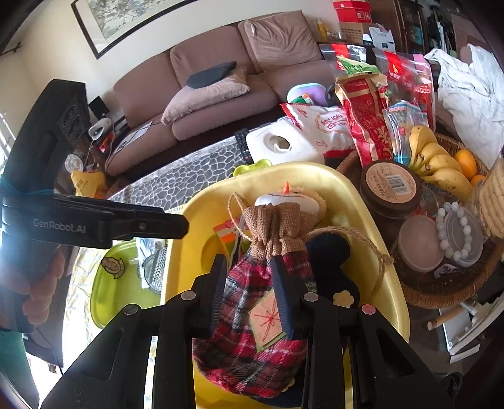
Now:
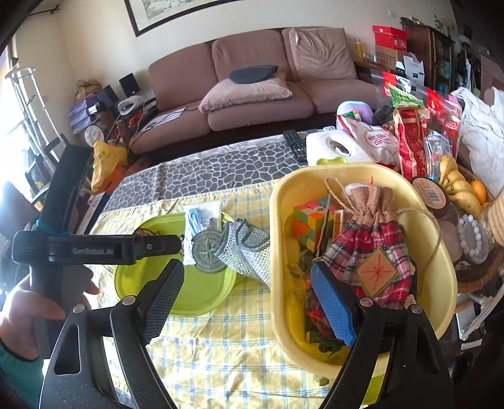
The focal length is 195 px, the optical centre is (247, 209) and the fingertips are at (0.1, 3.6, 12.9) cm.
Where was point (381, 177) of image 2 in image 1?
[309, 178]
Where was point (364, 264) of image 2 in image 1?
[258, 306]
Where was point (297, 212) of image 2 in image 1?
[216, 234]
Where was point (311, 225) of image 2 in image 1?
[225, 249]
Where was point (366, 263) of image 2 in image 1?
[260, 304]
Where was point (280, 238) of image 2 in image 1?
[170, 274]
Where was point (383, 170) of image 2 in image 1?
[310, 169]
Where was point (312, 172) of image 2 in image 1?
[220, 189]
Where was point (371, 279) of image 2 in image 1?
[262, 327]
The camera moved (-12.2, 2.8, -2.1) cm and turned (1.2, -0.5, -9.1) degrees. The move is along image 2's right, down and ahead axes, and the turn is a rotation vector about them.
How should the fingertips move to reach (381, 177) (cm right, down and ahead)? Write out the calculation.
In image 1: (309, 178)
Lens distortion: too large to triangulate
Depth ≈ 23.8 cm
Right of the camera ≈ 20.1 cm
Down from the camera ≈ -4.7 cm
From the fingertips = (right, down, depth) − fingertips = (20.1, -4.7, 23.8) − (0.1, 3.6, 12.9) = (20.0, -8.3, 10.9) cm
Between the fingers? no
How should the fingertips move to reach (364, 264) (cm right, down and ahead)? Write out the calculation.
In image 1: (258, 306)
Lens distortion: too large to triangulate
Depth ≈ 16.4 cm
Right of the camera ≈ 11.8 cm
Down from the camera ≈ 5.6 cm
From the fingertips = (right, down, depth) − fingertips = (11.8, 5.6, 16.4) − (0.1, 3.6, 12.9) = (11.7, 2.0, 3.5) cm
Between the fingers? no
